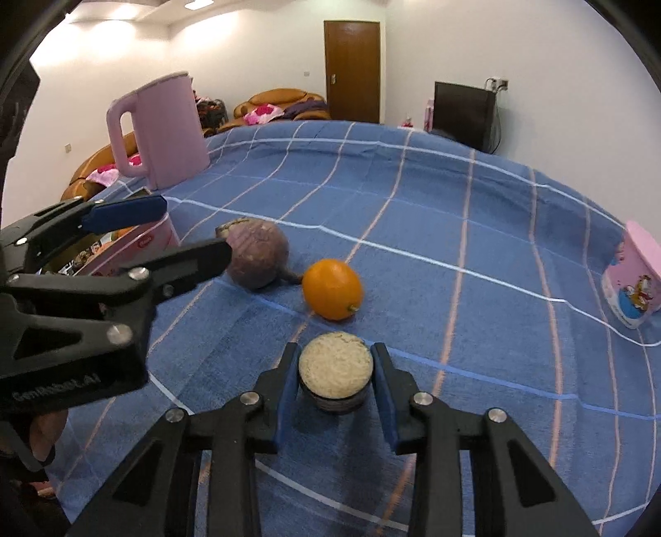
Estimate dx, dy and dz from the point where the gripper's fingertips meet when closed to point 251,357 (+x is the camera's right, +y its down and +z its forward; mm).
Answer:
(-50, 7, 14)

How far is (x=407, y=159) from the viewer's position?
286 millimetres

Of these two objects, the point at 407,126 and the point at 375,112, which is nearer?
the point at 407,126

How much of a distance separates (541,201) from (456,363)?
24.9 cm

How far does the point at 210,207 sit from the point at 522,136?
150.3cm

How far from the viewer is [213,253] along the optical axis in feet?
0.323

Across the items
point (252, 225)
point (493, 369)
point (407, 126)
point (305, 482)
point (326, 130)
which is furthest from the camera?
point (407, 126)

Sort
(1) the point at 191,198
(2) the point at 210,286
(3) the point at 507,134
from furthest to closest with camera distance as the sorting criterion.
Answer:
(3) the point at 507,134 → (1) the point at 191,198 → (2) the point at 210,286

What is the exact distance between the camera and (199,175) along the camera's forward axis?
1.257 ft

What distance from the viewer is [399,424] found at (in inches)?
2.63

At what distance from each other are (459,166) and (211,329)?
0.313m

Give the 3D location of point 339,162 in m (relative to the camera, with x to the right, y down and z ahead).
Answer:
(0.008, -0.166, 0.319)

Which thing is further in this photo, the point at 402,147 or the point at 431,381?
the point at 402,147

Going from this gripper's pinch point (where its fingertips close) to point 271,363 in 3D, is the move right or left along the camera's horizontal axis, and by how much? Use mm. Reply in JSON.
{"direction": "left", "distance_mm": 37}

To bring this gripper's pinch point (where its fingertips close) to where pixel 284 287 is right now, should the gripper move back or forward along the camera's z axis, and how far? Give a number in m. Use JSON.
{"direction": "forward", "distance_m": 0.055}

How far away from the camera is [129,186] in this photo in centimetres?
38.3

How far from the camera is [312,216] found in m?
0.251

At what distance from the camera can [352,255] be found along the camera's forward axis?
20.7 cm

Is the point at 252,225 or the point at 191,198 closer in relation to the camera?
the point at 252,225

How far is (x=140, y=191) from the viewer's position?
261 millimetres

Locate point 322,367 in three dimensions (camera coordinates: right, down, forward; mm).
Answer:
(-5, 36, 104)

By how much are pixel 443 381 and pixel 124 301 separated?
0.497ft

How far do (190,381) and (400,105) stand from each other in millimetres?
3754

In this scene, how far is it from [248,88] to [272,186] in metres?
4.256

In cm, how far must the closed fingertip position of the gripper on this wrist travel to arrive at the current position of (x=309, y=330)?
3.3

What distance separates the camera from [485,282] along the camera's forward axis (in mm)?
179

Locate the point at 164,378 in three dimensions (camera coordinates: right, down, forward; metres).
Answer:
(-0.109, 0.061, 0.129)
